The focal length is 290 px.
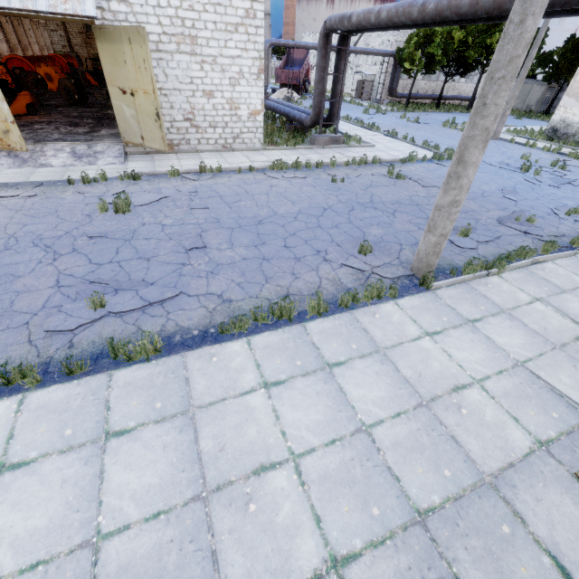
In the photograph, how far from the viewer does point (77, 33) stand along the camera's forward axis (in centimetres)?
4638

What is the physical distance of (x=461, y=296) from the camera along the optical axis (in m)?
6.03

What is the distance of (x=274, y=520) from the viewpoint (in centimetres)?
290

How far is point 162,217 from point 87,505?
6.82m

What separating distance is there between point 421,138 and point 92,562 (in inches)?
950

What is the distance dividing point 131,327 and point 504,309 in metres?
6.97

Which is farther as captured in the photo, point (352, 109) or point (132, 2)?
point (352, 109)

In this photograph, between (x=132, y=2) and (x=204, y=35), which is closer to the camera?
(x=132, y=2)

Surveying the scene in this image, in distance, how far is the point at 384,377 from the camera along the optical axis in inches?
170

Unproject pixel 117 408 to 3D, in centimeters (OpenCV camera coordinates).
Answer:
(-221, 153, 371)

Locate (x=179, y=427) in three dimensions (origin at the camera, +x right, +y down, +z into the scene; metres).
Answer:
(-1.36, 1.70, 3.57)

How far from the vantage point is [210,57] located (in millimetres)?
12203

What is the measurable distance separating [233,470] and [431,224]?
5.50 metres

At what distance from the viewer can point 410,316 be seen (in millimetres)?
5441

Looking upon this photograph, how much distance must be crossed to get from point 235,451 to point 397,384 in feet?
7.98

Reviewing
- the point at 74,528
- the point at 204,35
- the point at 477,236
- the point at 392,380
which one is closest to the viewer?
the point at 74,528

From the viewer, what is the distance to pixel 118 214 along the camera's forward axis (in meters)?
7.93

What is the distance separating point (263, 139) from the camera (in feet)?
51.9

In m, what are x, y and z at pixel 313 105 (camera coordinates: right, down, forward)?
(1.26, -9.68, 15.23)

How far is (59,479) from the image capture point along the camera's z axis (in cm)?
307

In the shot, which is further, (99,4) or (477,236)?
(99,4)

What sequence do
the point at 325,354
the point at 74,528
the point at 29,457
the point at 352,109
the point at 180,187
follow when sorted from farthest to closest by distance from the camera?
1. the point at 352,109
2. the point at 180,187
3. the point at 325,354
4. the point at 29,457
5. the point at 74,528

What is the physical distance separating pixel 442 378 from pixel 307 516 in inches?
108
